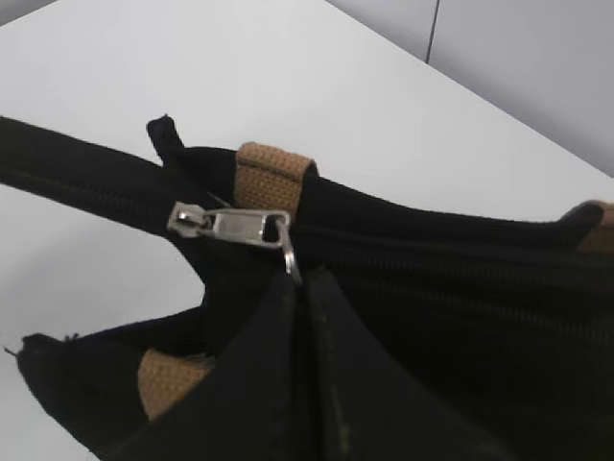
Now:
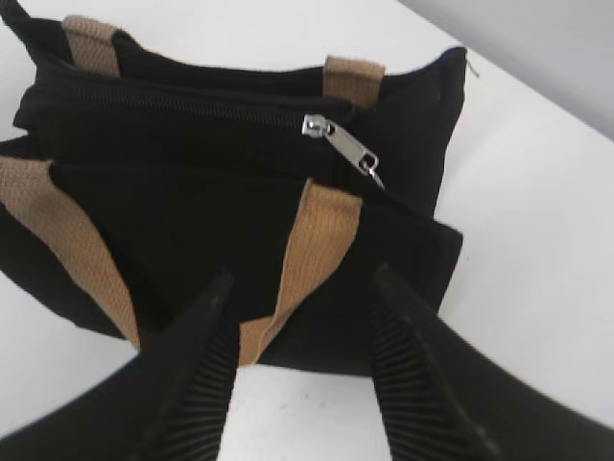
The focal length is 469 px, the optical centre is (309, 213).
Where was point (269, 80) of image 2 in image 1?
[516, 233]
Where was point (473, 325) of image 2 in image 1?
out of view
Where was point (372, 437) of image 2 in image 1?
out of view
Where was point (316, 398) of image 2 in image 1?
out of view
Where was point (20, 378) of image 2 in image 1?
out of view
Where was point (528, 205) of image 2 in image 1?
out of view
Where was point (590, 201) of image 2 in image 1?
out of view
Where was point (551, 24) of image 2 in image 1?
out of view
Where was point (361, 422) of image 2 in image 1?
out of view
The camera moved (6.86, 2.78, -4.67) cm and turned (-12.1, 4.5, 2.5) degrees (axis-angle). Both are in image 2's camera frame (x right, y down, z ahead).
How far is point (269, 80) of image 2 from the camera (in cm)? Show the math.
In image 1: (516, 233)
Lens distortion: small
Corrected for the turn = (516, 233) rotated by (12.1, -4.5, -2.5) degrees = (475, 126)
Parallax in x = 475 − 269 = 206 px
Pixels from centre = 475 − 309 = 166 px
Depth = (focal length × move right − pixels from centre × move ahead) / parallax = (469 × 6.86 − 166 × (-4.67)) / 206 = (3217.34 − (-775.22)) / 206 = 3992.56 / 206 = 19.4 cm
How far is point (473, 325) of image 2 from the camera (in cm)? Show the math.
In image 1: out of view, so can't triangulate
Estimated depth ≈ 34.2 cm
